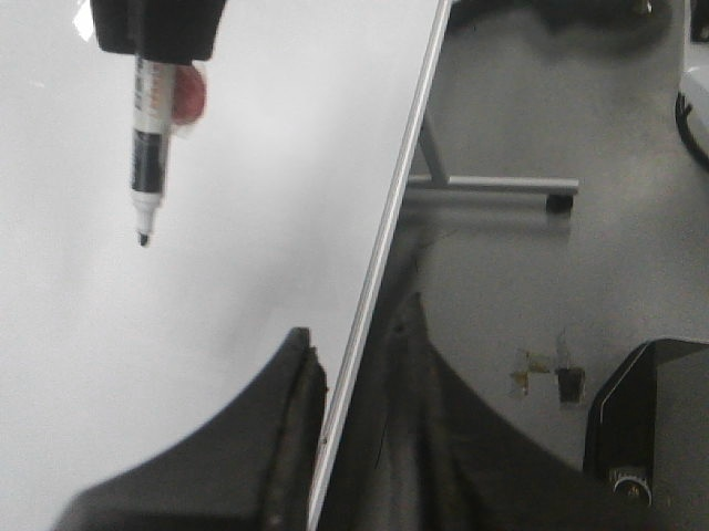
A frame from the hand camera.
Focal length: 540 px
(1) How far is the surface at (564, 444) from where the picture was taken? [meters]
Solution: approx. 1.041 m
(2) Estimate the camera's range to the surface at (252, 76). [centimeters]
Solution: approx. 43.1 cm
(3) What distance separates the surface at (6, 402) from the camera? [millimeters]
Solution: approx. 320 mm
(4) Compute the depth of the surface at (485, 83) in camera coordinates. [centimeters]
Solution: approx. 154.3 cm
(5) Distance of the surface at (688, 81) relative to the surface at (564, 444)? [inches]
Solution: approx. 32.6 in
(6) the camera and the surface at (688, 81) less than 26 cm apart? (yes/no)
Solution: no
